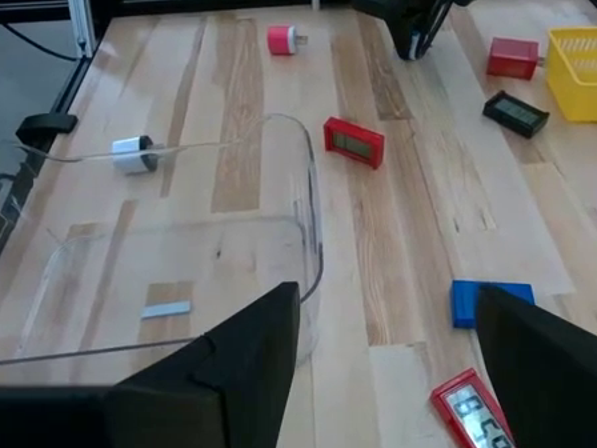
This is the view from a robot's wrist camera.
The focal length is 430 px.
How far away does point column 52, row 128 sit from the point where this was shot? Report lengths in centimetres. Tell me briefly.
Point column 52, row 128 is at a depth of 52.1 centimetres.
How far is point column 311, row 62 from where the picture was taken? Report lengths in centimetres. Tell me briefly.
Point column 311, row 62 is at a depth of 57.0 centimetres.
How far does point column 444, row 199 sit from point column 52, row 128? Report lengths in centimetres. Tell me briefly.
The Euclidean distance from point column 52, row 128 to point column 444, row 199 measures 44.0 centimetres.
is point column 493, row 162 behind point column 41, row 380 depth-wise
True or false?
true
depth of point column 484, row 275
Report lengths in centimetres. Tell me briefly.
In this image, the depth of point column 484, row 275 is roughly 35.1 centimetres.
